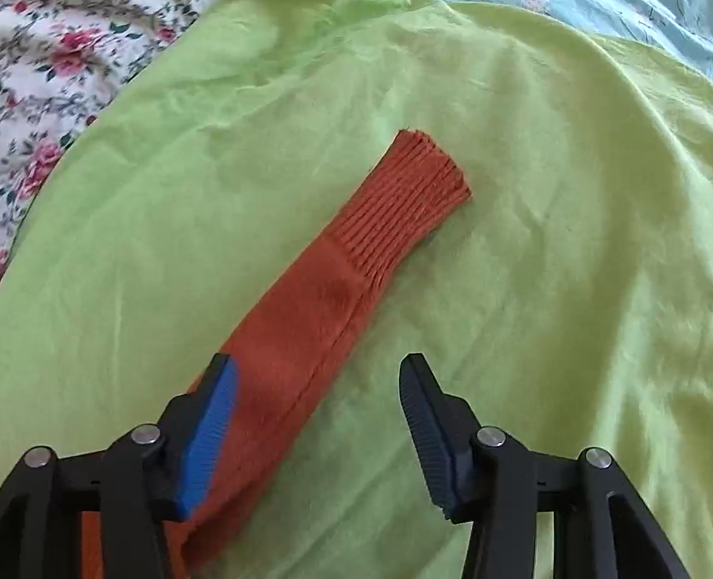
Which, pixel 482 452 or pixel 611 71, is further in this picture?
pixel 611 71

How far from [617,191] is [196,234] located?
0.254 meters

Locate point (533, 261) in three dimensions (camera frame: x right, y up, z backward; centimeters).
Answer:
(8.5, 1.2, -17.1)

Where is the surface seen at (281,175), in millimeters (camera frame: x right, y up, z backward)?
(-46, 70, -224)

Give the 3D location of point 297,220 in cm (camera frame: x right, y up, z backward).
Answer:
(-3.3, 3.8, -21.0)

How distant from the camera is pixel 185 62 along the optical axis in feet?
0.835

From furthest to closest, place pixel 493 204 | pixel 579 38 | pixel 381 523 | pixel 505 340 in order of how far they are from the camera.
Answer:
pixel 579 38, pixel 493 204, pixel 505 340, pixel 381 523

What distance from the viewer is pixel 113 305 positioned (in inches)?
8.32

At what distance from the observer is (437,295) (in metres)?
0.171

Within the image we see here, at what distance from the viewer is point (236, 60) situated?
0.266m

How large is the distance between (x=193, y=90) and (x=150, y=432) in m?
0.279

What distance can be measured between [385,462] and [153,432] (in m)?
0.100

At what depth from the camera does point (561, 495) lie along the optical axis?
0.070m

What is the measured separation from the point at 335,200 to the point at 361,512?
0.520 feet

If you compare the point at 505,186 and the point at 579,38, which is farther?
the point at 579,38

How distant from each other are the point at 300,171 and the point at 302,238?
46 millimetres

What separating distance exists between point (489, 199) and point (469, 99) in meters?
0.083

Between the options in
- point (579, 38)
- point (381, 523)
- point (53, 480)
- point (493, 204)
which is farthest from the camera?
point (579, 38)

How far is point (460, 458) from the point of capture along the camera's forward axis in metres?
0.076

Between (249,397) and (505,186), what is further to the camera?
(505,186)

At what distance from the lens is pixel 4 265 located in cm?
23.6

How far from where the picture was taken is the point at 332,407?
6.26 inches

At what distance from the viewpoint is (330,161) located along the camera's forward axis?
221mm
